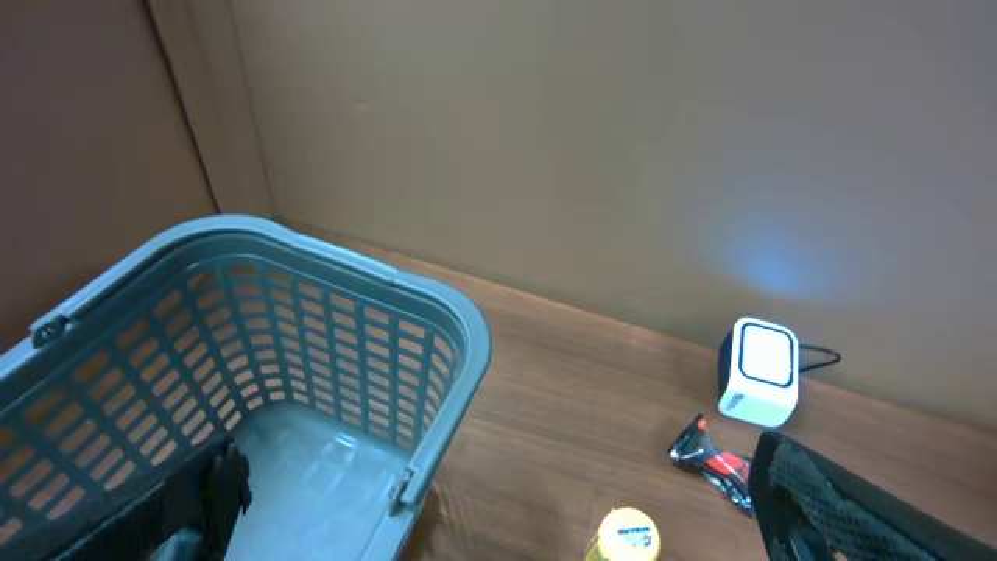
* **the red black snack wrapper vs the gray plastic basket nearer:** The gray plastic basket
